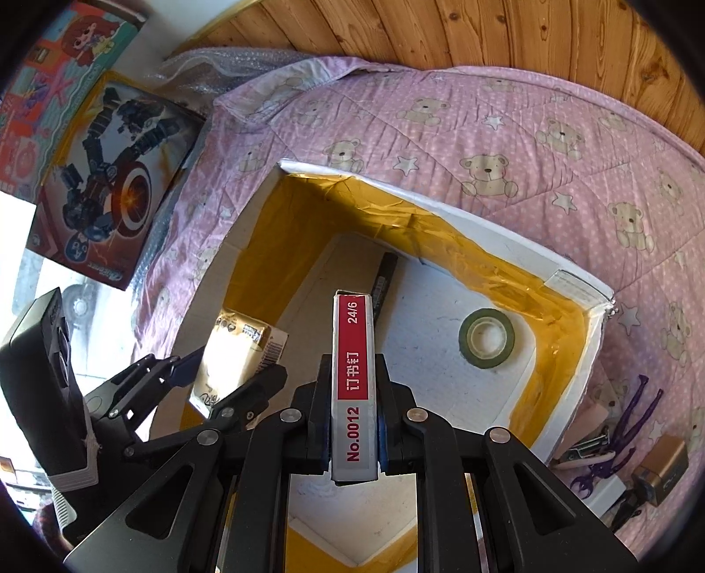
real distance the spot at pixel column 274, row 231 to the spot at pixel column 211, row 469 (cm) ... 19
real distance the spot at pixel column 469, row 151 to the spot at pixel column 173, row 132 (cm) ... 60
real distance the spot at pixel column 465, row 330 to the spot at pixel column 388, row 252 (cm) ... 10
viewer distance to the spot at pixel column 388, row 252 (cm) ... 25
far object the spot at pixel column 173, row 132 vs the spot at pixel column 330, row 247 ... spot at pixel column 173, row 132
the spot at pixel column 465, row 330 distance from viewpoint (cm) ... 21
